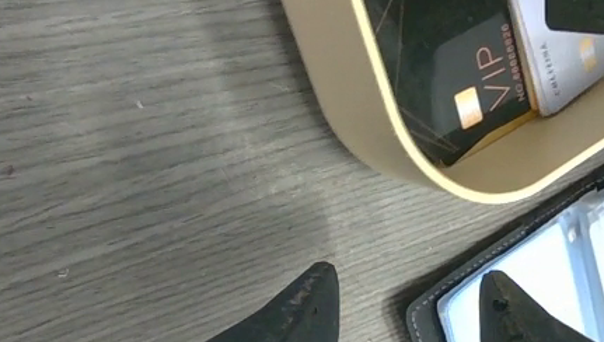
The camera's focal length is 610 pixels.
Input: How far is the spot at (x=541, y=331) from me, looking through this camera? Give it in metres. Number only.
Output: 0.092
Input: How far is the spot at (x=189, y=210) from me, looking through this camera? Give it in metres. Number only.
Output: 0.159
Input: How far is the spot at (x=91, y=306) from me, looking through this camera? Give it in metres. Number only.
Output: 0.152
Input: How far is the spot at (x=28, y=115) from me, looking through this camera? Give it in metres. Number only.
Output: 0.143
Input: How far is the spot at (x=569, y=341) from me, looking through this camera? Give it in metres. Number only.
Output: 0.087
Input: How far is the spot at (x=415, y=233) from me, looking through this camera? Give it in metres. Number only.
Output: 0.189
